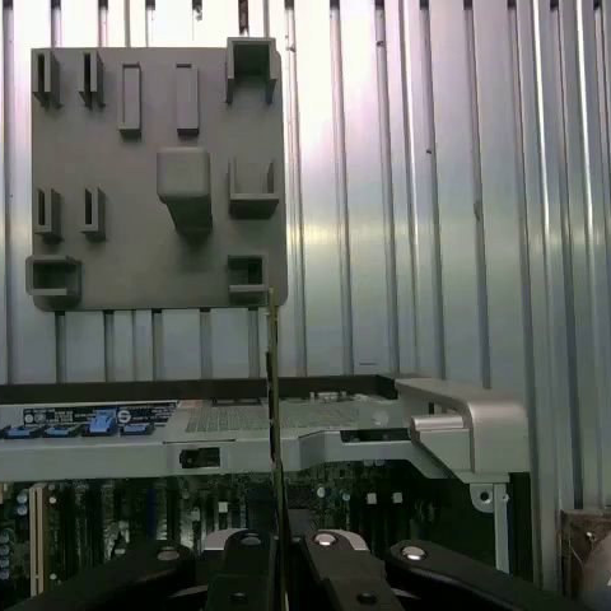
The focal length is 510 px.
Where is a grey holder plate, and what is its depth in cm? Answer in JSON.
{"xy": [199, 245], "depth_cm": 41.4}
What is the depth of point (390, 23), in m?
0.436
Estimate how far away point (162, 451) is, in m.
0.247
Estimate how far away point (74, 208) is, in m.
0.408
